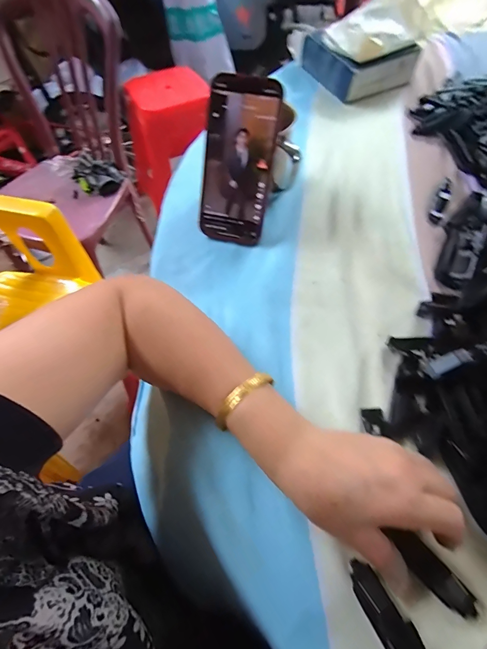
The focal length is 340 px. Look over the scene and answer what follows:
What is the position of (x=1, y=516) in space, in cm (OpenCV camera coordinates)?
(-13.9, 11.1, 19.8)

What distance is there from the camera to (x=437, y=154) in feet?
1.62

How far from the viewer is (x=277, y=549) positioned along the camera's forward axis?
0.25 metres

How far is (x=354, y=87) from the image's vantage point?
56.1 centimetres

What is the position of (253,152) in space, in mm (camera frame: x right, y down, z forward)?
(11, -183, 366)

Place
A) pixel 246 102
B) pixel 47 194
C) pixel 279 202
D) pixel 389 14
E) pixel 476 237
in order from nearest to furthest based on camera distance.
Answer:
pixel 246 102 → pixel 476 237 → pixel 279 202 → pixel 389 14 → pixel 47 194

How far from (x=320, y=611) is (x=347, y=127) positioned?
0.61 m

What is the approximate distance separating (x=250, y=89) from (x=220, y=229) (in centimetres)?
14.1

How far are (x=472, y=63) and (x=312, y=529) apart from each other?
0.87m

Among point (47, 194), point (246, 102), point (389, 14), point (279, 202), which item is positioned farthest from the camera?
point (47, 194)

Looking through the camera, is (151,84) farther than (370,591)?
Yes

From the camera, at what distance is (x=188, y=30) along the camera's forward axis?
5.898ft

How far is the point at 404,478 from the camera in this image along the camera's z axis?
21.6cm

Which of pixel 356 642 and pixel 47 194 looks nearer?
pixel 356 642

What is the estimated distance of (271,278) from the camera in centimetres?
37.2

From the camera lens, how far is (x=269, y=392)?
0.26m

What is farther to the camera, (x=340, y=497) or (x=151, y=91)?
(x=151, y=91)

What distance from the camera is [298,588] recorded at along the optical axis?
237mm

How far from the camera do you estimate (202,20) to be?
5.667 ft

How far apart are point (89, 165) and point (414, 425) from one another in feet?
3.86

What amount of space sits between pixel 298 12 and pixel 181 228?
210.1cm

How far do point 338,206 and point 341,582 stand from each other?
0.39 m

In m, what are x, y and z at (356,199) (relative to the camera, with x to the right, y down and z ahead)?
(0.148, -0.165, 0.453)
